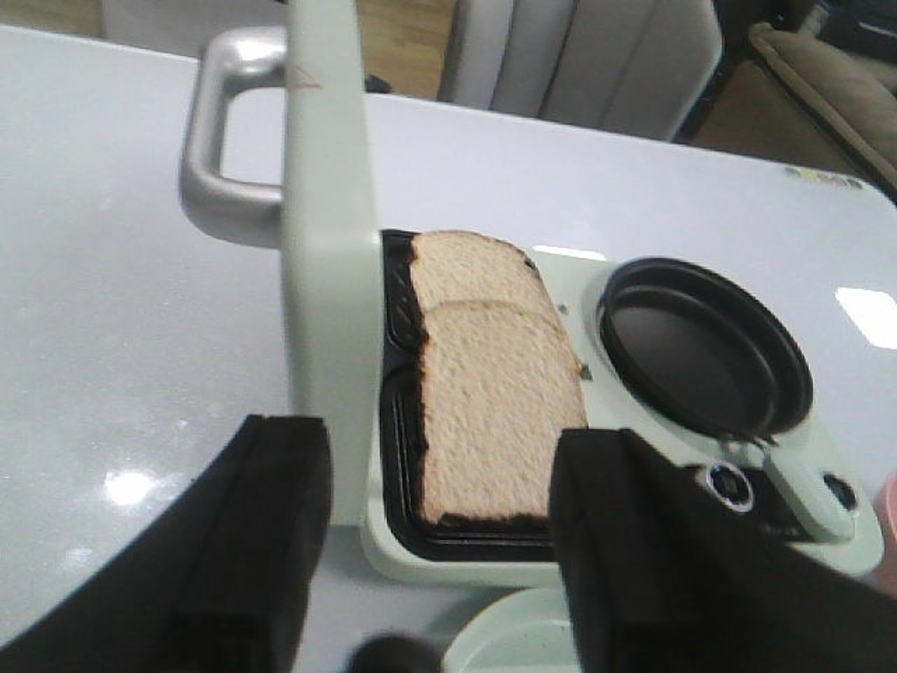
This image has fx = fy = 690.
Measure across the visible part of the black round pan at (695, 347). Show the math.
Physical size ≈ 16.3 cm
Edges: (605, 286), (802, 418)
Size in pixels = sqrt((802 - 605)^2 + (418 - 286)^2) = 237 px
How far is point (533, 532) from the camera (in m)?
0.376
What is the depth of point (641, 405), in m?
0.468
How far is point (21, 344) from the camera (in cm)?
43.1
